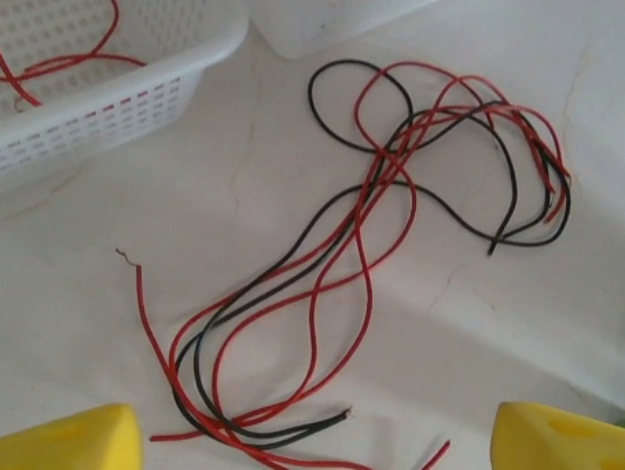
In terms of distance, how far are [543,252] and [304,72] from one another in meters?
0.227

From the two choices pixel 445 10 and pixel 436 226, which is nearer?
pixel 436 226

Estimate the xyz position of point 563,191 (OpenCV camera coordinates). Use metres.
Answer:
(0.194, -0.034, 0.417)

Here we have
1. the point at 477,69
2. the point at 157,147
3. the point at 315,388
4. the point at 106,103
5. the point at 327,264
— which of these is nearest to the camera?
the point at 106,103

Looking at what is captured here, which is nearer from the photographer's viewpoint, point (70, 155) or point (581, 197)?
point (70, 155)

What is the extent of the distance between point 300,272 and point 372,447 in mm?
116

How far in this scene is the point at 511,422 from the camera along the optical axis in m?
0.087

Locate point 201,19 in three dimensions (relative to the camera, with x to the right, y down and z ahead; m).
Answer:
(-0.069, -0.134, 0.333)

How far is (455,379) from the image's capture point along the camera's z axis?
346mm

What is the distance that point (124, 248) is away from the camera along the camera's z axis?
34.6 centimetres

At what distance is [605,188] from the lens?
1.403ft

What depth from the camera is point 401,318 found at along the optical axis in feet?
1.172

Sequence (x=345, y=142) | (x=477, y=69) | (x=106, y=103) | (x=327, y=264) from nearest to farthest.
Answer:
(x=106, y=103)
(x=327, y=264)
(x=345, y=142)
(x=477, y=69)

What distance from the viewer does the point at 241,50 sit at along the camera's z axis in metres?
0.425

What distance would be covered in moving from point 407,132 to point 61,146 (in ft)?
0.801

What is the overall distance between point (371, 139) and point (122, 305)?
21.0 cm

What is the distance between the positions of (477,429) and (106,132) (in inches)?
11.53

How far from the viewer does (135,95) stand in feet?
0.977

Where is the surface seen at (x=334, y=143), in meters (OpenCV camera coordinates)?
(0.016, -0.068, 0.404)

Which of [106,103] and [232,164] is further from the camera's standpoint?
[232,164]

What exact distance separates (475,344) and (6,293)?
0.297 m

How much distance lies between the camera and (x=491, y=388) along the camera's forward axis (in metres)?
0.348

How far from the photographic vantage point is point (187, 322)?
1.079ft
